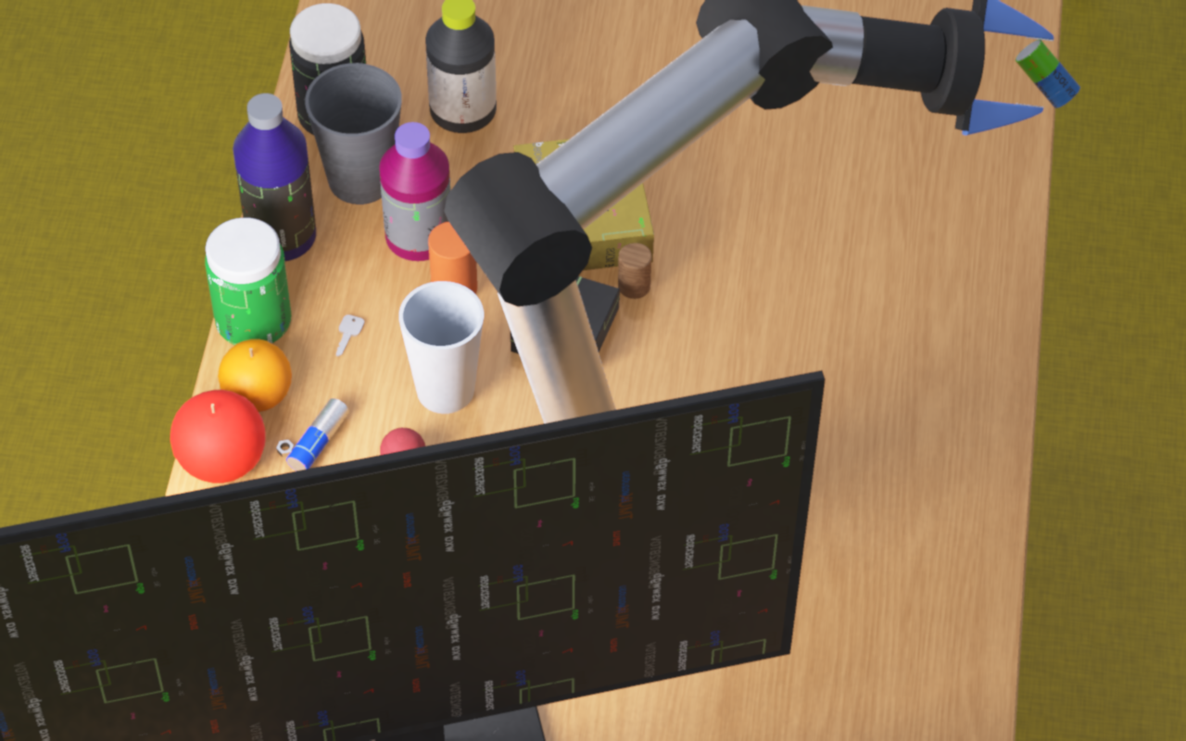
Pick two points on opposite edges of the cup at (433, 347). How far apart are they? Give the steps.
Physical span ~ 6.2 cm
Endpoints: (406, 347), (479, 347)
Span in pixels = 479 - 406 = 73 px
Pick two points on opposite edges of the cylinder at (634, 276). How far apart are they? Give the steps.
Physical span ~ 5.2 cm
Endpoints: (634, 243), (634, 298)
Span in pixels = 298 - 243 = 55 px
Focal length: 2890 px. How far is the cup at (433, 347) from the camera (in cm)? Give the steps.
Distance = focal length * physical span / span in pixels = 2890 * 6.2 / 73 = 245.5 cm
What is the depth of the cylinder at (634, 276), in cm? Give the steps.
Distance = focal length * physical span / span in pixels = 2890 * 5.2 / 55 = 273.2 cm
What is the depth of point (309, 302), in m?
2.591
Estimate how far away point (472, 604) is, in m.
2.098
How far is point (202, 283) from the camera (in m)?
3.566
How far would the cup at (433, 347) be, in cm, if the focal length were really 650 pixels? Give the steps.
Distance = focal length * physical span / span in pixels = 650 * 6.2 / 73 = 55.2 cm
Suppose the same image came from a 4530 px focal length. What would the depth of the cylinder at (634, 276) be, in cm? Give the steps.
Distance = focal length * physical span / span in pixels = 4530 * 5.2 / 55 = 428.3 cm
